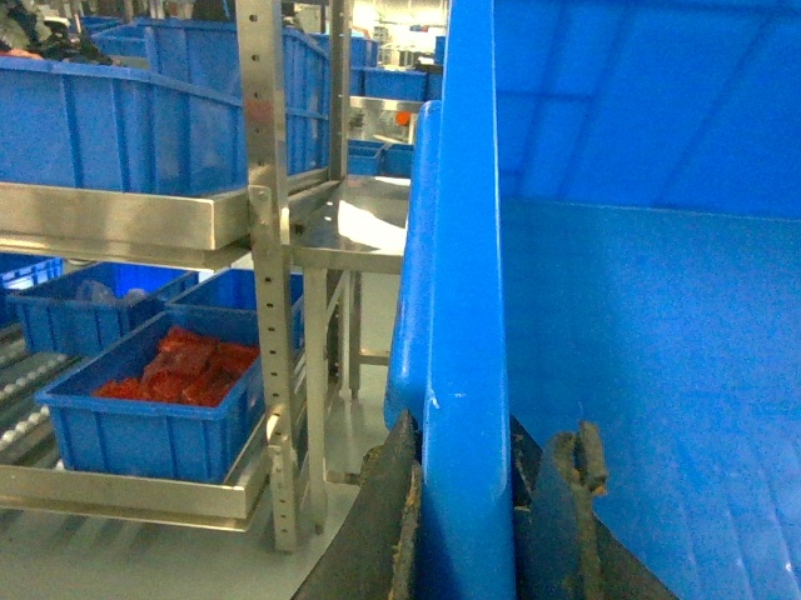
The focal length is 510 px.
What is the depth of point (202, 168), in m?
0.83
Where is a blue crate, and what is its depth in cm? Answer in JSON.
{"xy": [138, 438], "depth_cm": 95.1}
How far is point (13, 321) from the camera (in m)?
1.57
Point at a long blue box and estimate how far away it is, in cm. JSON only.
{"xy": [129, 130], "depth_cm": 67.3}
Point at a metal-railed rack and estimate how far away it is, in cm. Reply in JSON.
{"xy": [98, 225], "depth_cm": 69.6}
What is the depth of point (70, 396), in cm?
93.1
